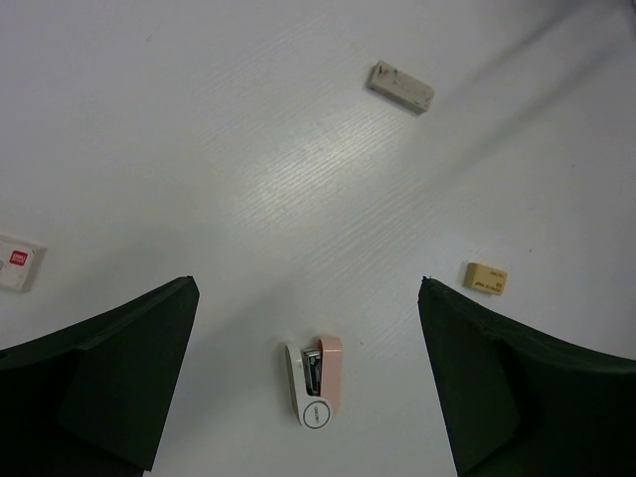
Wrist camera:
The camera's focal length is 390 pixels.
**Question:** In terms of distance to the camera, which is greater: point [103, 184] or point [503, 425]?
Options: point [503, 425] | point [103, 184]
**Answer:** point [103, 184]

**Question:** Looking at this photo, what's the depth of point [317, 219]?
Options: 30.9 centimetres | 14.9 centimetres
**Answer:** 30.9 centimetres

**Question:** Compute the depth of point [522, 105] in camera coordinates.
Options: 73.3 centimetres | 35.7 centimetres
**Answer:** 35.7 centimetres

